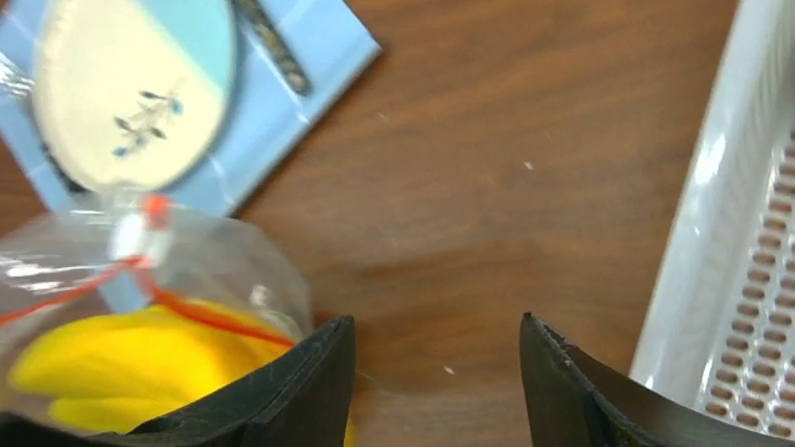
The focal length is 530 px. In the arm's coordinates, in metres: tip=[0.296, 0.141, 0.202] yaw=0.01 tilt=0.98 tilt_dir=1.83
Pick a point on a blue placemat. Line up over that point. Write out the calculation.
Blue placemat: at (266, 121)
Where the gripper would land: (546, 310)
Gap right in the picture ≈ -0.198 m
Gap up in the picture ≈ 0.135 m
Picture right, in the arm's axes = (cos(yaw), sin(yaw)) = (cos(0.01), sin(0.01)) = (1.000, 0.010)
Picture up, in the arm's axes = (-sin(yaw), cos(yaw)) = (-0.010, 1.000)
Move = gap right · picture right + gap up · picture up = -0.198 · (1.000, 0.010) + 0.135 · (-0.010, 1.000) = (-0.199, 0.133) m
New position = tip + move = (0.296, 0.141) + (-0.199, 0.133) = (0.097, 0.274) m
Length of the move = √((-0.199)² + 0.133²) = 0.239 m
Lined up to begin with (within 0.02 m)? 0.239 ≥ 0.02, so no
